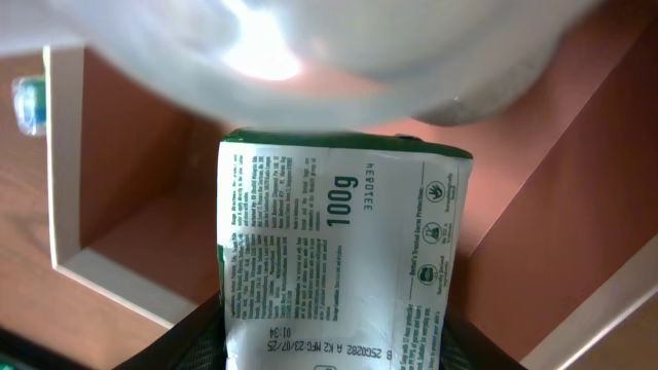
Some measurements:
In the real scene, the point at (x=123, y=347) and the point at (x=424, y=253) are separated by 38.0 cm, point to point.
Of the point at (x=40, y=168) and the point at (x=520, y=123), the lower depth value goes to the point at (x=520, y=123).
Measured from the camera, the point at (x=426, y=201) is 6.9 cm away.
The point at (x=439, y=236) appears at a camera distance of 7.0 cm.
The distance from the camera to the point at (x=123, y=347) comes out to 33.5 cm.
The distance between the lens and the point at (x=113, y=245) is 15.9 cm.
